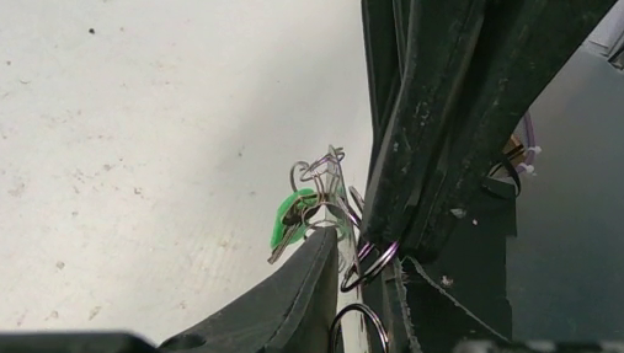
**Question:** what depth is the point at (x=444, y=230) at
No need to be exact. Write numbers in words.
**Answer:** One hundred seventeen millimetres.

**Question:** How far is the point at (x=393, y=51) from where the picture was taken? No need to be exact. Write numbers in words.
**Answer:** One hundred forty-two millimetres.

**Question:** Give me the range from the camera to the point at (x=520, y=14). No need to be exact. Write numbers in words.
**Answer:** Ninety-eight millimetres.

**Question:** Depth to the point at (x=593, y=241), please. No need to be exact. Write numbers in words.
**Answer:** Four hundred seventy-two millimetres.

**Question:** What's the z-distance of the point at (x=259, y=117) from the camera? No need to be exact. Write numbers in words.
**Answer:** Five hundred six millimetres.

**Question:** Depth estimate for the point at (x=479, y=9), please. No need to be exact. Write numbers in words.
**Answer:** Ninety-eight millimetres.

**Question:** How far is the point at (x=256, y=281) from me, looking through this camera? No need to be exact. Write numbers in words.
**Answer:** Three hundred ninety-six millimetres.

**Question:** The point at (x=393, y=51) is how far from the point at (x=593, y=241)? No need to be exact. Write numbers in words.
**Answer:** Four hundred twenty-two millimetres.

